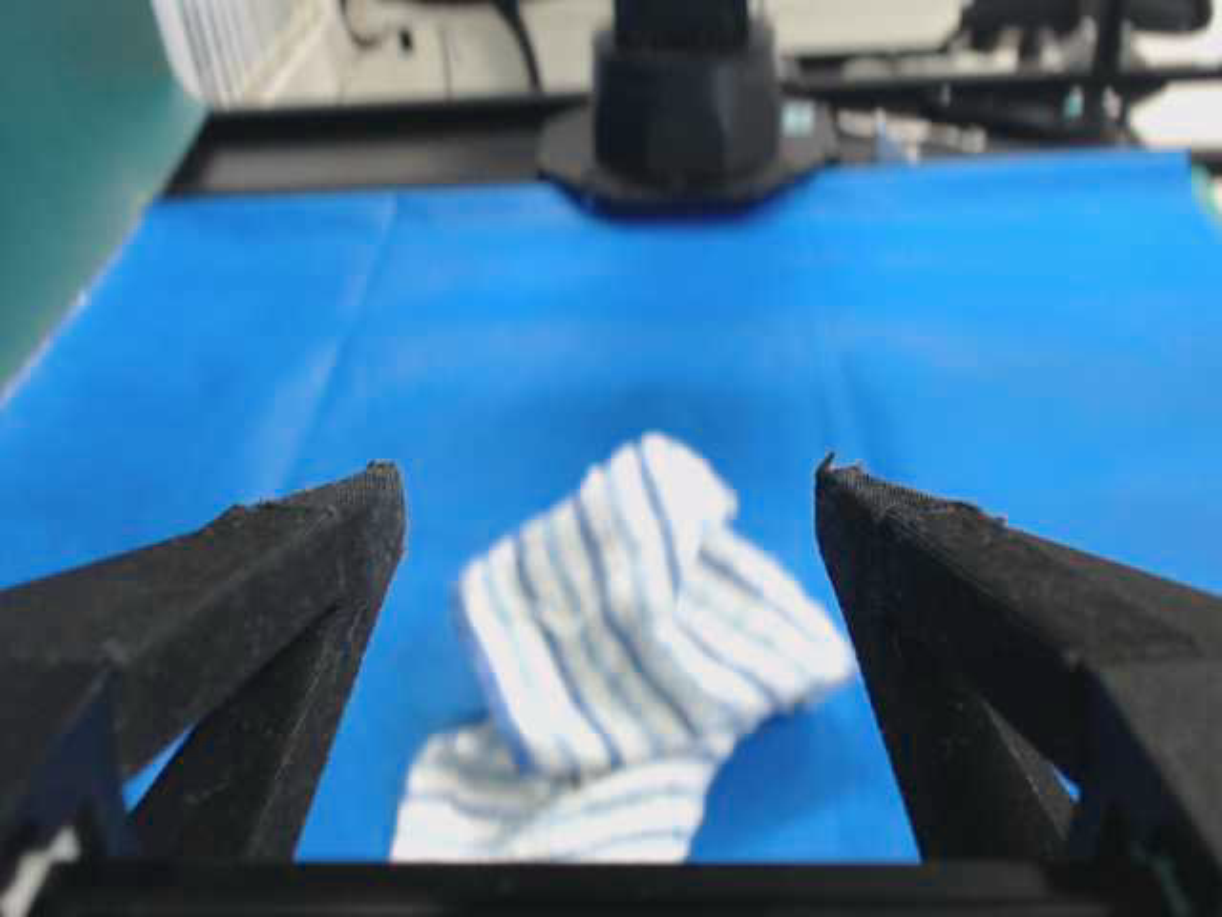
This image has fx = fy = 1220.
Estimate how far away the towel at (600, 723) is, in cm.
42.8
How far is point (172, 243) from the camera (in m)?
0.798
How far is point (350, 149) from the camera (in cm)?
93.4
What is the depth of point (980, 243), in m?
0.716
